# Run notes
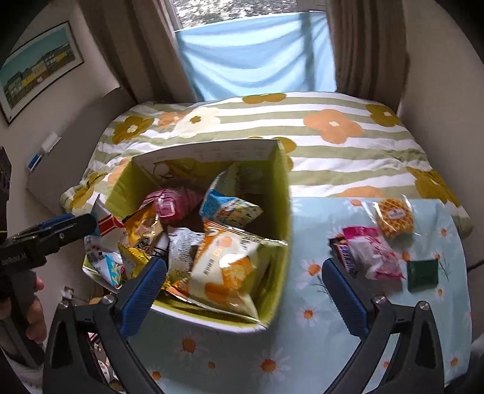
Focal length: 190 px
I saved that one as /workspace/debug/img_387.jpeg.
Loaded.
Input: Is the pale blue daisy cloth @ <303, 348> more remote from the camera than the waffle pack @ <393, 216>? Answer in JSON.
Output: {"value": false}
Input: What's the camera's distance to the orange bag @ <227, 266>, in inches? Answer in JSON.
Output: {"value_in": 7.4}
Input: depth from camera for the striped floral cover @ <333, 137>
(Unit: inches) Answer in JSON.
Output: {"value_in": 27.6}
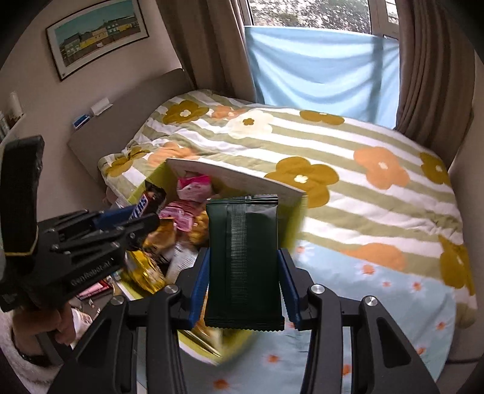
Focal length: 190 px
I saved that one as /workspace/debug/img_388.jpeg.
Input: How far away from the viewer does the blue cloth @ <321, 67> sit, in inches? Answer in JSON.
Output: {"value_in": 35.8}
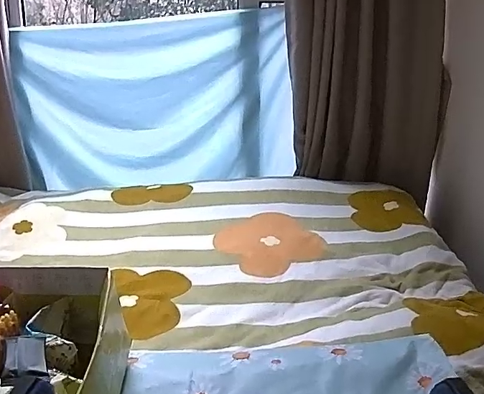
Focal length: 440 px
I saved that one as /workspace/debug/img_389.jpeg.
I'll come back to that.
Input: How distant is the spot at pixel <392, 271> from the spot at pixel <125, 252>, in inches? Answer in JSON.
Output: {"value_in": 26.9}
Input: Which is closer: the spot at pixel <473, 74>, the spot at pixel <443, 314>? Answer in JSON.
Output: {"value": "spot at pixel <443, 314>"}
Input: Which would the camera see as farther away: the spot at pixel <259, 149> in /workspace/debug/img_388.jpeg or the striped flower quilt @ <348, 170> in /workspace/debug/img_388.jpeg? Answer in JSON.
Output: {"value": "spot at pixel <259, 149> in /workspace/debug/img_388.jpeg"}
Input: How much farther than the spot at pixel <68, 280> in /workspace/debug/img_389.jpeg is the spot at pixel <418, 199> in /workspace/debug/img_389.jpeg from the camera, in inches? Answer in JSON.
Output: {"value_in": 39.7}
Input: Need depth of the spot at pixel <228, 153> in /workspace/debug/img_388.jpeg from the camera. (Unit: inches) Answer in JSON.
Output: {"value_in": 34.7}
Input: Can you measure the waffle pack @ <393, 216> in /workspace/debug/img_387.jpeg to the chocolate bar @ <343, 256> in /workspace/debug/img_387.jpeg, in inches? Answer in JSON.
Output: {"value_in": 5.2}
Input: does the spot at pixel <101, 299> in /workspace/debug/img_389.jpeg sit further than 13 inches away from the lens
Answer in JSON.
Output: {"value": true}
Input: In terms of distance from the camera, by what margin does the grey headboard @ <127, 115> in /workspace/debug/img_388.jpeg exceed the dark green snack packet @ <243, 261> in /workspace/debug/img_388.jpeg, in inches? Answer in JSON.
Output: {"value_in": 33.6}
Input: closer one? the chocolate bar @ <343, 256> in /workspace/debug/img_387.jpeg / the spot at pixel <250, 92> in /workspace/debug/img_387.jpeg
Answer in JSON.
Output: {"value": "chocolate bar @ <343, 256> in /workspace/debug/img_387.jpeg"}
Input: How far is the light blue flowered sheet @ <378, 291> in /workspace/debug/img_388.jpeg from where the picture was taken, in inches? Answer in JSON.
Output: {"value_in": 9.7}
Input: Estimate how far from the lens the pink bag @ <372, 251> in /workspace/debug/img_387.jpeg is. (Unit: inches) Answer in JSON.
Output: {"value_in": 8.8}
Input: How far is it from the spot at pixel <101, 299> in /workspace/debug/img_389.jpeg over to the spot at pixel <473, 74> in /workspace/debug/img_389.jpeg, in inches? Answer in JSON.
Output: {"value_in": 47.1}
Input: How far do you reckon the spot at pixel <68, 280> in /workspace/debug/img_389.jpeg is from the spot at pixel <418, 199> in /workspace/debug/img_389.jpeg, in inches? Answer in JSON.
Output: {"value_in": 52.6}
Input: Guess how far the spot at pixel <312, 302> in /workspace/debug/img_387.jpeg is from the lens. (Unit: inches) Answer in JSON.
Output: {"value_in": 9.5}
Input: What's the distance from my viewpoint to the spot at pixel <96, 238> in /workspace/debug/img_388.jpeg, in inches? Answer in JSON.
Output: {"value_in": 4.2}
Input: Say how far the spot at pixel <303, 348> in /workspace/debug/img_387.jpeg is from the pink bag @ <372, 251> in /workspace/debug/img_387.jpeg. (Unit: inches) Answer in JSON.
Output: {"value_in": 6.9}
